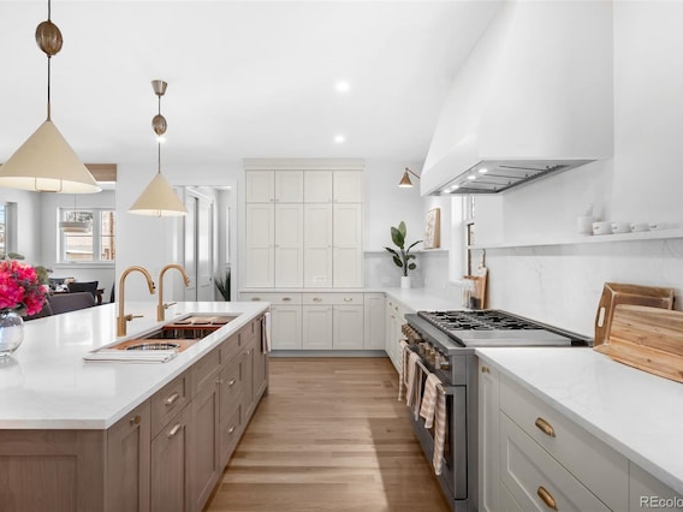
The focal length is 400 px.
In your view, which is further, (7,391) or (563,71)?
(563,71)

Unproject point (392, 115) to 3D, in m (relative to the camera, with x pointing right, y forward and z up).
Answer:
(0.48, 3.80, 1.32)

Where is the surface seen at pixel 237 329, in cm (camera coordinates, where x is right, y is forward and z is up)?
(-65, 250, -46)

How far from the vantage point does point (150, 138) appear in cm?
449

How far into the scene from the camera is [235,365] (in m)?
2.55

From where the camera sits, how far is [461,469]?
6.43 feet

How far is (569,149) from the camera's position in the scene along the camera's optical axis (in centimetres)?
190

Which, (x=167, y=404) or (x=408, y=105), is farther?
(x=408, y=105)

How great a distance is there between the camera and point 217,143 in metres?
4.68

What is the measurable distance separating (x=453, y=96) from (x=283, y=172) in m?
3.24

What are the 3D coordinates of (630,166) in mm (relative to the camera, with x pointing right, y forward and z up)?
(1265, 1789, 392)

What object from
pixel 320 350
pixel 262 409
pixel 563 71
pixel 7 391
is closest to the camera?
pixel 7 391

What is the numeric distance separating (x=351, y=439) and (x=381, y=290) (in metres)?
2.57

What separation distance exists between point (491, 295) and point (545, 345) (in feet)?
4.31

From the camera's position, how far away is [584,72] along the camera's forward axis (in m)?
1.90

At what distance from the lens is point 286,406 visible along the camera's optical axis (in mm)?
3479

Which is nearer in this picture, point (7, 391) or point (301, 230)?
point (7, 391)

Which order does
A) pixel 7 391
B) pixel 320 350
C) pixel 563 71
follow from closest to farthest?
pixel 7 391
pixel 563 71
pixel 320 350

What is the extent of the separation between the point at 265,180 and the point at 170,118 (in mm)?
1706

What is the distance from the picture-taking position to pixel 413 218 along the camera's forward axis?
561cm

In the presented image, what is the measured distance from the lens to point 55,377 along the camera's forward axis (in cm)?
137

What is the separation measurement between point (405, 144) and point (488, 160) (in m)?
3.04

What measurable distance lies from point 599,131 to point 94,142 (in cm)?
494
